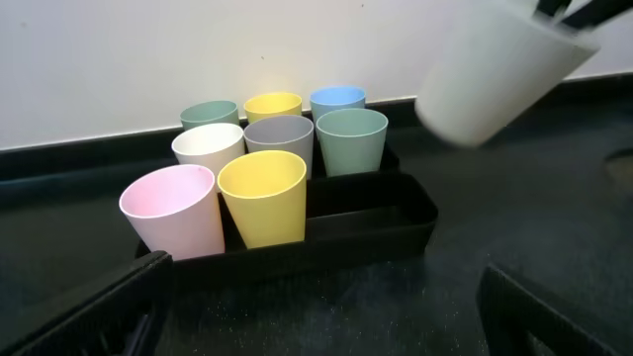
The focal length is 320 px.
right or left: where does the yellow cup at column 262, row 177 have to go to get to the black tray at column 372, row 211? Right.
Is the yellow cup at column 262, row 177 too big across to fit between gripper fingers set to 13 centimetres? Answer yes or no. No.
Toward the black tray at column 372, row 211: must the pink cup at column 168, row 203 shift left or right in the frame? Right.
